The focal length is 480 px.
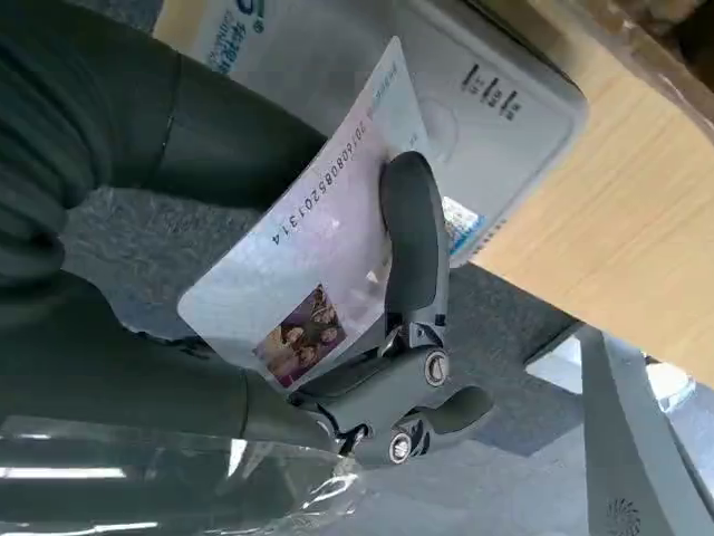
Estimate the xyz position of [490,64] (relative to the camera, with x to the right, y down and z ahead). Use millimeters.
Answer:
(42, -64, 148)

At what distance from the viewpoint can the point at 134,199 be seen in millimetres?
1061

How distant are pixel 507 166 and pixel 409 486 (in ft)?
6.838

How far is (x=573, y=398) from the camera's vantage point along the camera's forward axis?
5.328ft

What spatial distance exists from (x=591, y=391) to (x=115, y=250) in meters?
1.256

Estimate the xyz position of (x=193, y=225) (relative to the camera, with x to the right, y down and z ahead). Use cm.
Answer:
(-36.0, -9.5, 110.9)

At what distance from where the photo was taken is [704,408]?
1.688m

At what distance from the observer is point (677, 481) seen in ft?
3.568

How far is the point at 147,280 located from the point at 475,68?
1191 millimetres

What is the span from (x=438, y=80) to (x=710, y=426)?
222.7cm

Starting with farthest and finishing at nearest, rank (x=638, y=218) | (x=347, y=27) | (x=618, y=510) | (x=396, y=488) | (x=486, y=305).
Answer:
(x=396, y=488)
(x=486, y=305)
(x=618, y=510)
(x=638, y=218)
(x=347, y=27)

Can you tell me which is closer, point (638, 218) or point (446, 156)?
point (446, 156)

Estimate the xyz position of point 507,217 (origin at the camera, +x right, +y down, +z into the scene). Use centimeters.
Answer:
(6.0, -2.0, 18.8)

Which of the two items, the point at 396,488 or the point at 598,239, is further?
the point at 396,488

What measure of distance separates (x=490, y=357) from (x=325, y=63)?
142.8 cm

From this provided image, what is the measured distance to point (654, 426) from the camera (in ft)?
3.925

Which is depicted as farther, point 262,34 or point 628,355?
point 628,355

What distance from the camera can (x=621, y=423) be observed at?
1.139m

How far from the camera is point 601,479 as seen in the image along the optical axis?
112.4 centimetres

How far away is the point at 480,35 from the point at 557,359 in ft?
4.728

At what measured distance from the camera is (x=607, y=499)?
1091mm

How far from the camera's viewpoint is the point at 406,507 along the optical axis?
7.017 ft

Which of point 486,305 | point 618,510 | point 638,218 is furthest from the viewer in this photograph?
point 486,305
